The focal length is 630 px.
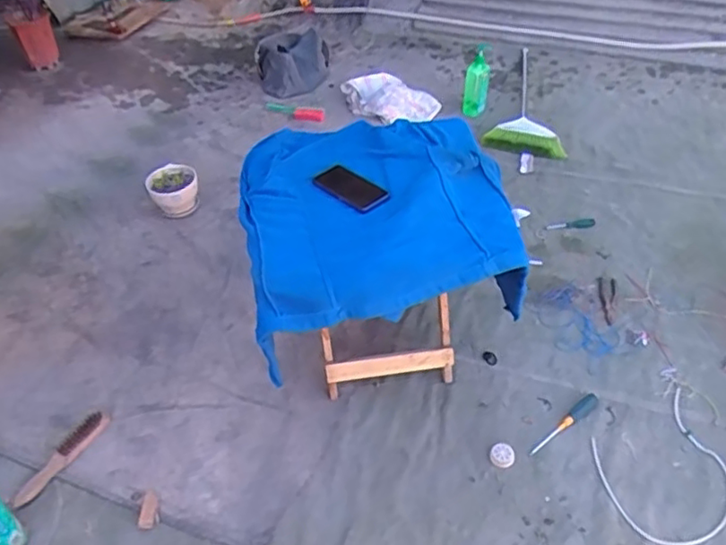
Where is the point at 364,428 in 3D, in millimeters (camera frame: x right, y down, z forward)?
(3, 351, 1426)

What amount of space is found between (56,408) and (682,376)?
4.903 ft

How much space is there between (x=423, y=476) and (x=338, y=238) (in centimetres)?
55.4

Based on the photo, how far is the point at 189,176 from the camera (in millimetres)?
1854

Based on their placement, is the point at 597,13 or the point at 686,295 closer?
the point at 686,295

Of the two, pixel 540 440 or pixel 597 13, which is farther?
pixel 597 13

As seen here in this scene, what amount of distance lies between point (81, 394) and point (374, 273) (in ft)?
3.028

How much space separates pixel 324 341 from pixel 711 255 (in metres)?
1.016

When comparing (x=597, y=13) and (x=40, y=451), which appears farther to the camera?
(x=597, y=13)

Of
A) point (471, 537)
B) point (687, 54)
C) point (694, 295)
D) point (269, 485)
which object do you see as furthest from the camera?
point (687, 54)

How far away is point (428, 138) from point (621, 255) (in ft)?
2.282

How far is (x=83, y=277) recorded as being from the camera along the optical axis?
6.059 feet

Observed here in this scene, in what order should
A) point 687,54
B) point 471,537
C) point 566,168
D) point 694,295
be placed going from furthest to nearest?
point 687,54
point 566,168
point 694,295
point 471,537

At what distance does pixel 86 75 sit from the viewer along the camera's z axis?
2.326 metres

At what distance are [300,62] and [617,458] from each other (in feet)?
5.058

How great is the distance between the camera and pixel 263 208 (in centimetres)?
121.1

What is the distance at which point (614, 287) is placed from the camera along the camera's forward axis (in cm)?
159.4

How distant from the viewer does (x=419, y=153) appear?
49.09 inches

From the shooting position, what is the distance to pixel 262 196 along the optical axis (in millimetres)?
1225

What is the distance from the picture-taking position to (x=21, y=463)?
56.01 inches

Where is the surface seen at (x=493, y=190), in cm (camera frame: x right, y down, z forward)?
(24.8, -15.6, 120.1)

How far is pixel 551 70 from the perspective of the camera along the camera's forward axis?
2.138m

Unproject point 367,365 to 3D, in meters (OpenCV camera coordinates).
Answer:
(0.011, 0.211, 1.437)
